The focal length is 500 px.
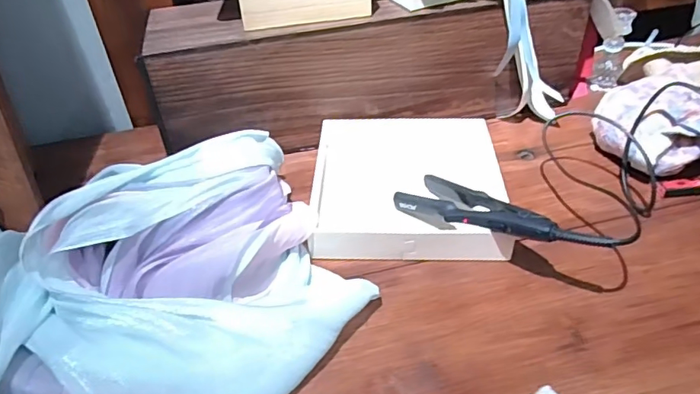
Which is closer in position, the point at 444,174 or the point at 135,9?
the point at 444,174

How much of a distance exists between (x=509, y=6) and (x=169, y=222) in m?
0.462

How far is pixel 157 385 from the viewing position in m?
0.380

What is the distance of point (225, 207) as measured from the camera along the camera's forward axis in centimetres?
45.7

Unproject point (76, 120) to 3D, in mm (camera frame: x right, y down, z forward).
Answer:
(-434, -121, 782)

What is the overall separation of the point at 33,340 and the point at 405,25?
502 mm

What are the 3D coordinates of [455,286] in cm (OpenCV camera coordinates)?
(10.2, 8.7, 49.1)

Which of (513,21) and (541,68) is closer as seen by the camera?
(513,21)

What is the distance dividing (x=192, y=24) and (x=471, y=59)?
36.1cm

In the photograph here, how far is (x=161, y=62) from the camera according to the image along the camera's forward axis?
0.558 metres

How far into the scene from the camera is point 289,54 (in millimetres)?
589

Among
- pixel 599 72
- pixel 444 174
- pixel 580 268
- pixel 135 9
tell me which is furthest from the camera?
pixel 599 72

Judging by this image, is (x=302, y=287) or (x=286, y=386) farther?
(x=302, y=287)

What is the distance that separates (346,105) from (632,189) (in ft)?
1.154

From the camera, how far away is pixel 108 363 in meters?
0.386

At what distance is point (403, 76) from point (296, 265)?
29.1 centimetres

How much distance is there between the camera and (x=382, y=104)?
0.655 m

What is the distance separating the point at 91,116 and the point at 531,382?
2.413 feet

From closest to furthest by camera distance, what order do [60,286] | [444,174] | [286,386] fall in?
[286,386] < [60,286] < [444,174]

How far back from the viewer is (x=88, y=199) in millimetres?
469

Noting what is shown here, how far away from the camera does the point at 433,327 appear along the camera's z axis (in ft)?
1.483

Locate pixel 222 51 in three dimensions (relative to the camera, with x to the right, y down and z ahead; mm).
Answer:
(-148, -168, 570)

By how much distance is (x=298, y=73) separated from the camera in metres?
0.604
